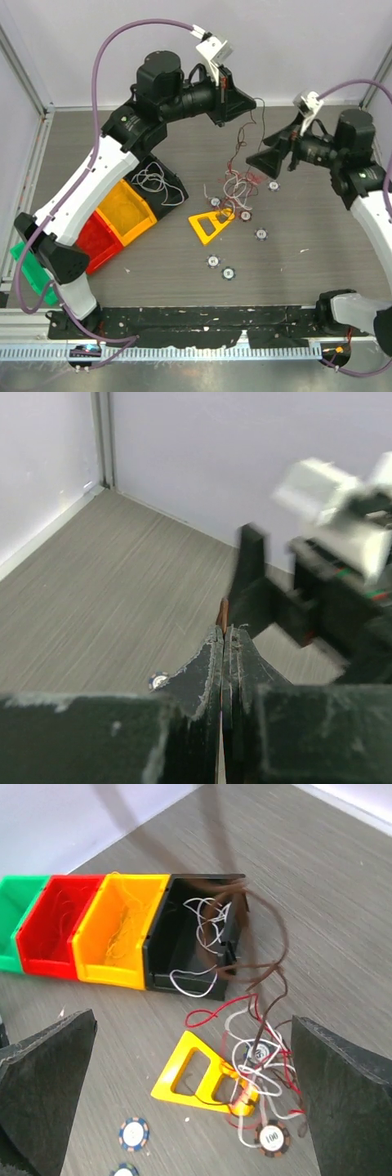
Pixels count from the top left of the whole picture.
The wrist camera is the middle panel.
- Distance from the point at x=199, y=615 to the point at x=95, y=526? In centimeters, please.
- Just about 29.8 cm.
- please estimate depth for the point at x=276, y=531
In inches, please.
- Somewhere near 29.6 in.
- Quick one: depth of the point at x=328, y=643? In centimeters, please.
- I'd say 25.3 cm.
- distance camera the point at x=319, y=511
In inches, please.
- Around 6.7 in.
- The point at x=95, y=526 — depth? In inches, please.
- The camera is 30.0 in from the point at x=95, y=526.
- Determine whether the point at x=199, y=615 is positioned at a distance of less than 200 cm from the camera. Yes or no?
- yes
